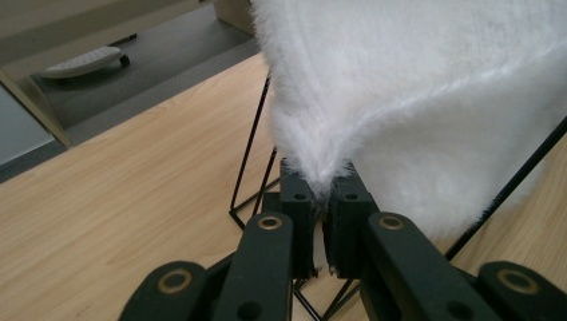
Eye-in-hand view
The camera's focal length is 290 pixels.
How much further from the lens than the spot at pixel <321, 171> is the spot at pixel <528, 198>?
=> Just about 17.2 cm.
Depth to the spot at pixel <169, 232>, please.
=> The depth is 27.4 cm.
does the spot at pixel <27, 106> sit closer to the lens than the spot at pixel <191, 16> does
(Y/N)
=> Y.
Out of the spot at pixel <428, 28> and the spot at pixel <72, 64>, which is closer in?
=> That would be the spot at pixel <428, 28>.
